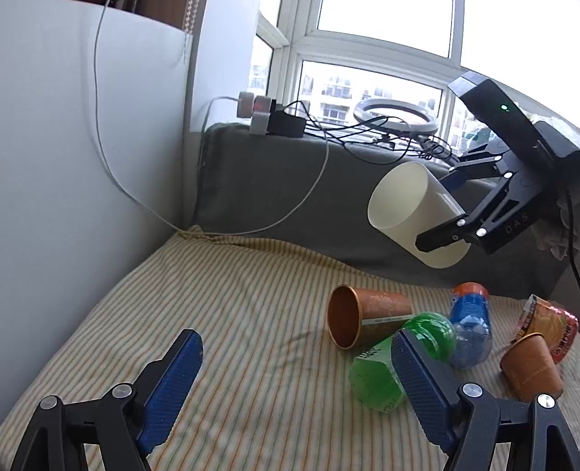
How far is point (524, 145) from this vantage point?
0.15 m

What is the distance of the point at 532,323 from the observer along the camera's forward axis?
27.7 cm

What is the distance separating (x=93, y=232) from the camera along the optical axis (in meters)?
0.33

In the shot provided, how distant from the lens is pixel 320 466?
168 mm

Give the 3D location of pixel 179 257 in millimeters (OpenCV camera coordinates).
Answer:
(-175, 33, 428)

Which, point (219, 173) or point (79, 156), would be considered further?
point (219, 173)

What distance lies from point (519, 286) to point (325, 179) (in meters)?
0.48

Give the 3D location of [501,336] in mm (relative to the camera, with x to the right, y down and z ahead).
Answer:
(330, 152, 332)

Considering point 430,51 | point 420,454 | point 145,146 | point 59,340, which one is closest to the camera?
point 420,454

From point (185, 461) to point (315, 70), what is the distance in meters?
1.33

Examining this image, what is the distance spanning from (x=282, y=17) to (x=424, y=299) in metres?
1.20

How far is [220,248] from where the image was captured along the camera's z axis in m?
0.47

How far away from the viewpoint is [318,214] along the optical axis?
1.605ft

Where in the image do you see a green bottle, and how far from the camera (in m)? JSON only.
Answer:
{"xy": [376, 377], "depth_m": 0.216}

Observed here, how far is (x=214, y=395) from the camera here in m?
0.22

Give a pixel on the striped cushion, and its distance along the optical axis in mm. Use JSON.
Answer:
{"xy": [233, 365], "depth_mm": 261}

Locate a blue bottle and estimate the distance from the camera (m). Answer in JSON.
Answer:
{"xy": [469, 323], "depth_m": 0.269}

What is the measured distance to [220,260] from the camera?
440 mm

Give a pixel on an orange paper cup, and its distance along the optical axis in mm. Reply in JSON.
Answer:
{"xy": [367, 317], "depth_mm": 275}

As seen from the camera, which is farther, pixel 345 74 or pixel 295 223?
pixel 345 74

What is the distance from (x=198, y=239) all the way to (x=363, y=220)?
0.30 meters
